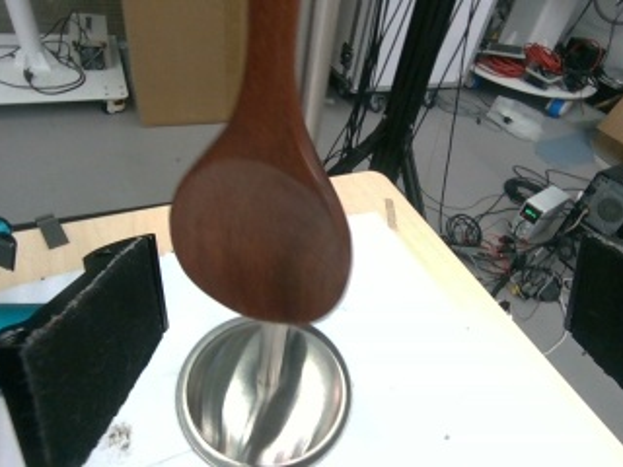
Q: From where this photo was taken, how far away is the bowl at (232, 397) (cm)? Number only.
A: 34.9
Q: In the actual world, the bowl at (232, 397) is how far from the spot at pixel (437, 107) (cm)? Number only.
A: 226.3
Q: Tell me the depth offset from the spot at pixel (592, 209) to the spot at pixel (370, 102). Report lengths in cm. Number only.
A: 80.4
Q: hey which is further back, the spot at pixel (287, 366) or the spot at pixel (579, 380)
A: spot at pixel (579, 380)
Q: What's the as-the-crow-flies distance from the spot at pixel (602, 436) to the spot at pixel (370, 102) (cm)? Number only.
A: 199.9
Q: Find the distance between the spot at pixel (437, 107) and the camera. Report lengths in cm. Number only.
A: 231.4
